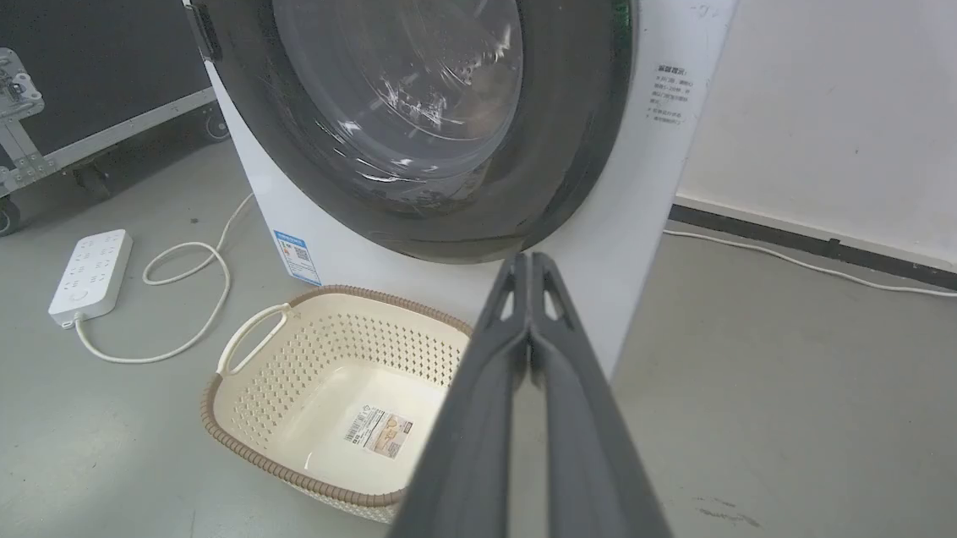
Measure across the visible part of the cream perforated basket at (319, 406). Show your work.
True size ≈ 25.4 cm
Edges: (287, 482), (369, 291)
Size in the image = sqrt((369 - 287)^2 + (482 - 291)^2) = 208 px
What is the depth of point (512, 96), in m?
0.402
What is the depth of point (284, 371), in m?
0.576
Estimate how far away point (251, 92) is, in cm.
49.0
